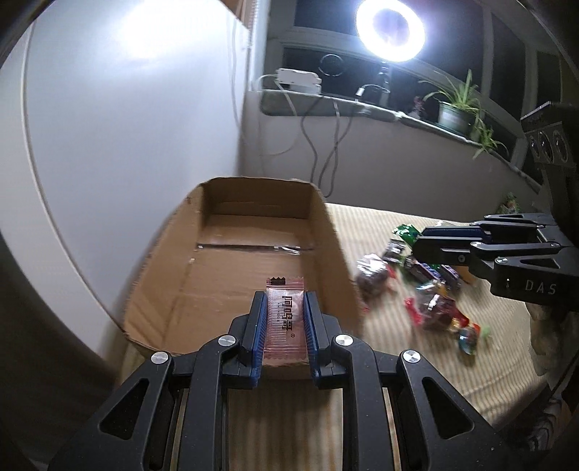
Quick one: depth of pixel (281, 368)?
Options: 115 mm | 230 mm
115 mm

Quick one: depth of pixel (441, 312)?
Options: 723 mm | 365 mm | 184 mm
184 mm

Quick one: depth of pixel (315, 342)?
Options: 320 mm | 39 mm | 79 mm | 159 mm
79 mm

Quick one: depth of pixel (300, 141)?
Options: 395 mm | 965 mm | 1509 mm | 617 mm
617 mm

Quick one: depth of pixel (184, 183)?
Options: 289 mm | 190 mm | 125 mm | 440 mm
289 mm

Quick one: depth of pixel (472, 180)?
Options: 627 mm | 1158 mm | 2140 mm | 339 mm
627 mm

